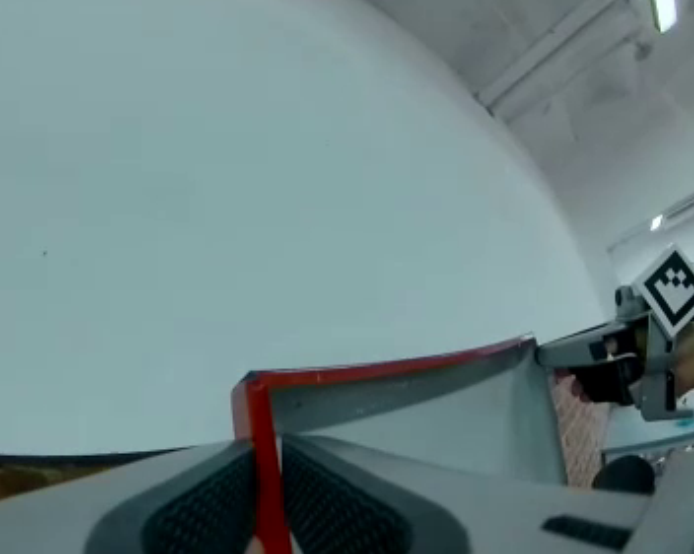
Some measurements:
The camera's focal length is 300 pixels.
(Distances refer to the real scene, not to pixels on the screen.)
**How long would a straight line from the spot at x=489, y=89 to the spot at x=237, y=282 be? Tell me briefly.**
About 2086mm, straight-line.

**What's the difference between how far the spot at x=474, y=336 is and how far the spot at x=196, y=202 is from the camera? Tell me briefly.**
Around 183mm deeper.

**Pick the nearer of the spot at x=237, y=282 and the spot at x=489, y=89. Tell me briefly.**
The spot at x=237, y=282 is nearer the lens.

